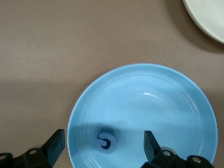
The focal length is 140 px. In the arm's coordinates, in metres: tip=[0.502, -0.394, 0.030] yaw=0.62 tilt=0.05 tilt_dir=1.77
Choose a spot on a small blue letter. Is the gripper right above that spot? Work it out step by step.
Small blue letter: at (106, 141)
Going straight down, the gripper lands at: (105, 127)
Gap right in the picture ≈ 0.002 m
Gap up in the picture ≈ -0.018 m
Picture right, in the arm's axes = (cos(yaw), sin(yaw)) = (cos(0.62), sin(0.62)) = (0.814, 0.581)
Picture up, in the arm's axes = (-sin(yaw), cos(yaw)) = (-0.581, 0.814)
Move = gap right · picture right + gap up · picture up = 0.002 · (0.814, 0.581) + (-0.018) · (-0.581, 0.814) = (0.012, -0.013) m
Goal = tip + move = (0.502, -0.394) + (0.012, -0.013) = (0.514, -0.407) m
Length of the move = √(0.012² + (-0.013)²) = 0.018 m
Lined up (within 0.02 m)? 0.018 < 0.02, so yes
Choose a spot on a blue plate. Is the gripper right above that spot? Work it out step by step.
Blue plate: at (168, 105)
Going straight down, the gripper lands at: (105, 127)
Gap right in the picture ≈ 0.091 m
Gap up in the picture ≈ 0.031 m
Picture right, in the arm's axes = (cos(yaw), sin(yaw)) = (cos(0.62), sin(0.62)) = (0.814, 0.581)
Picture up, in the arm's axes = (-sin(yaw), cos(yaw)) = (-0.581, 0.814)
Move = gap right · picture right + gap up · picture up = 0.091 · (0.814, 0.581) + 0.031 · (-0.581, 0.814) = (0.056, 0.078) m
Goal = tip + move = (0.502, -0.394) + (0.056, 0.078) = (0.558, -0.316) m
Length of the move = √(0.056² + 0.078²) = 0.096 m
Lined up (within 0.02 m)? 0.096 ≥ 0.02, so no
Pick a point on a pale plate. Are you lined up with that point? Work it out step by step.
Pale plate: at (210, 18)
Going straight down, the gripper lands at: (105, 127)
Gap right in the picture ≈ 0.150 m
Gap up in the picture ≈ 0.151 m
Picture right, in the arm's axes = (cos(yaw), sin(yaw)) = (cos(0.62), sin(0.62)) = (0.814, 0.581)
Picture up, in the arm's axes = (-sin(yaw), cos(yaw)) = (-0.581, 0.814)
Move = gap right · picture right + gap up · picture up = 0.150 · (0.814, 0.581) + 0.151 · (-0.581, 0.814) = (0.034, 0.210) m
Goal = tip + move = (0.502, -0.394) + (0.034, 0.210) = (0.536, -0.184) m
Length of the move = √(0.034² + 0.210²) = 0.213 m
Lined up (within 0.02 m)? 0.213 ≥ 0.02, so no
